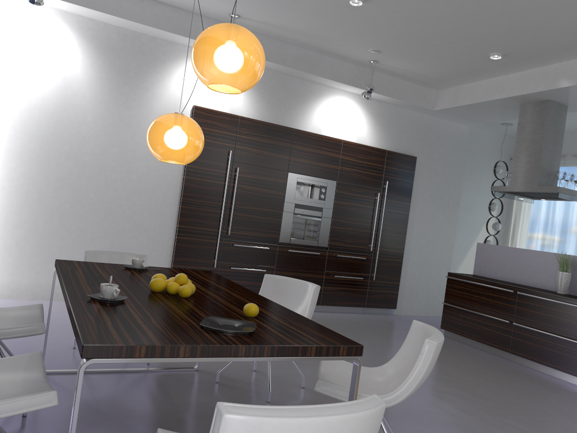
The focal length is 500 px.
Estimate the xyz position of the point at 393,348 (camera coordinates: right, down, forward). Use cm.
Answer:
(117, 147, 558)

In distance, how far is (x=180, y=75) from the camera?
20.0 feet

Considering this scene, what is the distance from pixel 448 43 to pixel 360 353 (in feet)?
15.3

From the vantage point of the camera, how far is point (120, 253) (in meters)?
4.22

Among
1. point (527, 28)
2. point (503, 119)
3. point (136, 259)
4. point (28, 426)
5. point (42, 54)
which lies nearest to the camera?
point (28, 426)

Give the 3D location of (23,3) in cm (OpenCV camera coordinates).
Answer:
(-281, -226, 530)

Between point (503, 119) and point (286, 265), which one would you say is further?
point (503, 119)

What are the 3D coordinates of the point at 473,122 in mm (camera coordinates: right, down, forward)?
(2969, -1505, 8016)

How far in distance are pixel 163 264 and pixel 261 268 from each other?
1.29 m

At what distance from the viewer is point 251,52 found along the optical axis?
90.4 inches

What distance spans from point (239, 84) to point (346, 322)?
192 inches

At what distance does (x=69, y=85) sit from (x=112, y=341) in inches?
184

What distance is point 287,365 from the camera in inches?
173

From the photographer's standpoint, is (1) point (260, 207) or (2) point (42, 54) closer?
(2) point (42, 54)

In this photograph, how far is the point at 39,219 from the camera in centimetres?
550

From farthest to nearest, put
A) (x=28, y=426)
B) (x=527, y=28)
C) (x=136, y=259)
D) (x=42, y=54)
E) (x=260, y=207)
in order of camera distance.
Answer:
(x=260, y=207)
(x=42, y=54)
(x=527, y=28)
(x=136, y=259)
(x=28, y=426)

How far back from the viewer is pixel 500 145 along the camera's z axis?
392 inches

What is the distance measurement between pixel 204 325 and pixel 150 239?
4.24 metres

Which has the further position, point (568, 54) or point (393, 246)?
point (393, 246)

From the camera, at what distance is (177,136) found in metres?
2.98

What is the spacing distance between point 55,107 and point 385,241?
4.82 m

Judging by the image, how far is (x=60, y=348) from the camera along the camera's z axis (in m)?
4.00

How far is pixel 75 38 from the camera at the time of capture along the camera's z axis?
555cm
